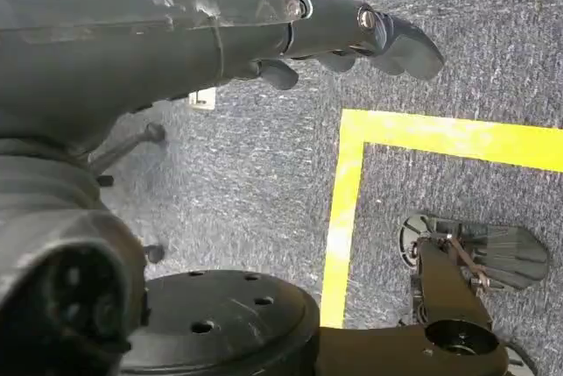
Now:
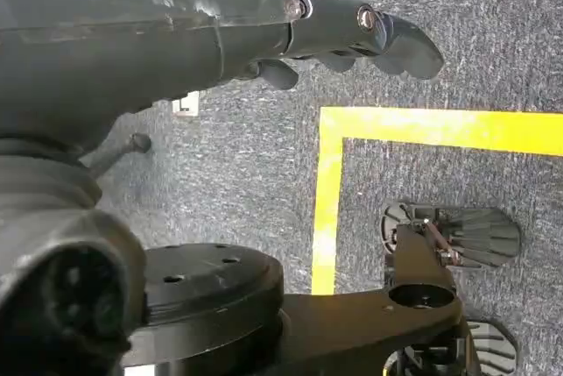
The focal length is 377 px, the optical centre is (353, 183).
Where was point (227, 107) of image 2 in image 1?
[244, 102]
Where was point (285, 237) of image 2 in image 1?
[298, 239]
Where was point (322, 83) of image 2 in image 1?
[345, 85]
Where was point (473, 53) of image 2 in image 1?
[509, 63]
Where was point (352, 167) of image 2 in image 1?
[372, 174]
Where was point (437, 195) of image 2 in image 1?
[460, 209]
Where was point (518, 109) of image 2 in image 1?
[555, 125]
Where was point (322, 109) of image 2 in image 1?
[344, 112]
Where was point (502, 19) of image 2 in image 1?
[543, 29]
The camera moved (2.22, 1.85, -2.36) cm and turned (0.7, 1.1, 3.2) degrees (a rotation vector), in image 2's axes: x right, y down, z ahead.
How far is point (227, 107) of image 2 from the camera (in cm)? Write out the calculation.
Same point in image 1: (244, 102)
Lens distortion: small
With the camera's turn undone = (244, 102) rotated by (-0.7, -1.1, -3.2) degrees = (232, 113)
Shift in y = 113 - 107 = 6 px, too small to triangulate
Depth ≈ 89.0 cm
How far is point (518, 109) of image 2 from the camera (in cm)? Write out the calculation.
Same point in image 1: (555, 125)
Lens distortion: small
With the camera's turn undone = (555, 125) rotated by (-0.7, -1.1, -3.2) degrees = (542, 119)
Shift in x = 542 - 518 = 24 px
Pixels from centre = 542 - 353 = 189 px
Depth = (focal length * move right - pixels from centre * move ahead) / shift = (377 * 2.22 - 189 * (-2.36)) / 24 = (836.94 - (-446.04)) / 24 = 1282.98 / 24 = 53.5 cm
